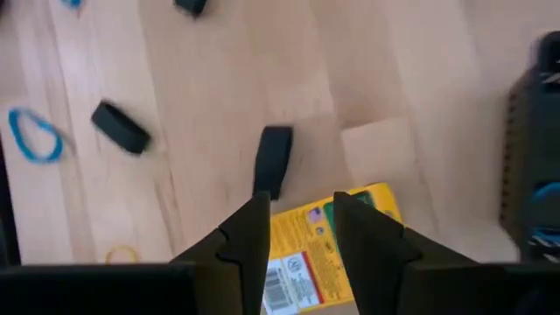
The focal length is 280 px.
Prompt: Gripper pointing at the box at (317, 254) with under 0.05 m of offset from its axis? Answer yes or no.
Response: No

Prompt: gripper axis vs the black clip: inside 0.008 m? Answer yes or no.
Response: No

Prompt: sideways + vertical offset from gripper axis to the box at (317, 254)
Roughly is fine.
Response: Right by 0.02 m, then down by 0.08 m

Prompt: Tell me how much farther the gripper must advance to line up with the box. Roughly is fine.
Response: Around 0.06 m

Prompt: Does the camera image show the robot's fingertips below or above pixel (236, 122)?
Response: Below

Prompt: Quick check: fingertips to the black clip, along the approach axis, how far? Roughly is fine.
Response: Around 0.08 m

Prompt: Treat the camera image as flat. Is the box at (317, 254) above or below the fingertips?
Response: Below

